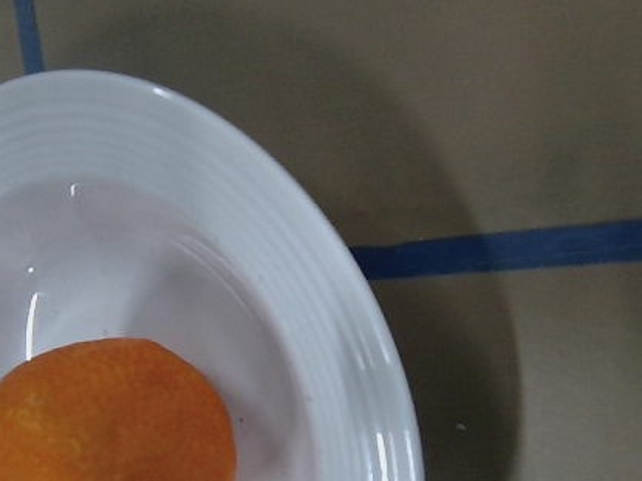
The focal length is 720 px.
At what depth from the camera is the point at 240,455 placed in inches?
8.71

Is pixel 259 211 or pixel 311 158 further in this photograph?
pixel 311 158

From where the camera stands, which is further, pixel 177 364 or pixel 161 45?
pixel 161 45

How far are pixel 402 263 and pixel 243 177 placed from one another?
1.91 inches

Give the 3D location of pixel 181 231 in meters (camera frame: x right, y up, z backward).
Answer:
(-0.039, 0.003, -0.198)

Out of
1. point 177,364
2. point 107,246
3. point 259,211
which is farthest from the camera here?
point 107,246

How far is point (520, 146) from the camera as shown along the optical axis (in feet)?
0.576

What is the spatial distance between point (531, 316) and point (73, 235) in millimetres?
139

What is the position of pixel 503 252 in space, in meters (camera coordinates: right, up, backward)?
(0.044, -0.003, -0.179)

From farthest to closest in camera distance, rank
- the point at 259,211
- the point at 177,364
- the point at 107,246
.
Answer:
the point at 107,246 → the point at 177,364 → the point at 259,211

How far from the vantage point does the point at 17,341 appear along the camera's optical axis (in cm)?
24.9

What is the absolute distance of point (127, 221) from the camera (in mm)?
211

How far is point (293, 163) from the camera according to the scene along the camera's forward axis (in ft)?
0.670

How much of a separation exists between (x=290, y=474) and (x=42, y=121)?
124 millimetres

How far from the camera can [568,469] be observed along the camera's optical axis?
177 millimetres

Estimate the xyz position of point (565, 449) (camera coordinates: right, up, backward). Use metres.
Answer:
(0.059, -0.051, -0.176)

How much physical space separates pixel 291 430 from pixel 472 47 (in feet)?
0.362

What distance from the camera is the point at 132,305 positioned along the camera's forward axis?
0.747ft

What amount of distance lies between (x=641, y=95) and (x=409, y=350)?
8.2 centimetres

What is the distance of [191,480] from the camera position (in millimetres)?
184

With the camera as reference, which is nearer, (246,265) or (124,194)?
(246,265)

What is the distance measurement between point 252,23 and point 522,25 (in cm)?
7.4

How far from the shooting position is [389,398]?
16.3 centimetres
